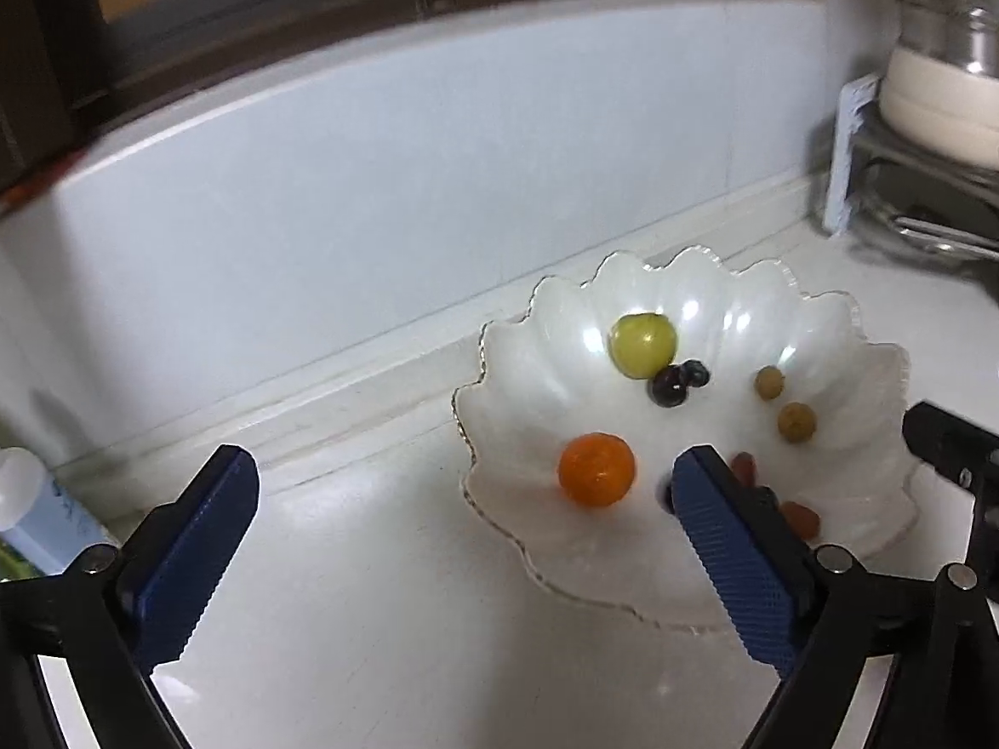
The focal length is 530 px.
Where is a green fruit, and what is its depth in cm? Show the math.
Position in the image: (642, 340)
Edges: (642, 313), (642, 379)
Size in pixels = 379 − 313 = 66 px
True size ≈ 4.5 cm
Depth = focal length × true size / size in pixels = 530 × 4.5 / 66 = 36.1 cm
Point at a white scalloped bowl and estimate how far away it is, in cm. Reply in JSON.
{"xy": [548, 386], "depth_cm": 34.5}
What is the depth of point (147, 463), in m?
0.322
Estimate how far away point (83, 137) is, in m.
0.256
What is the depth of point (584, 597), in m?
0.184
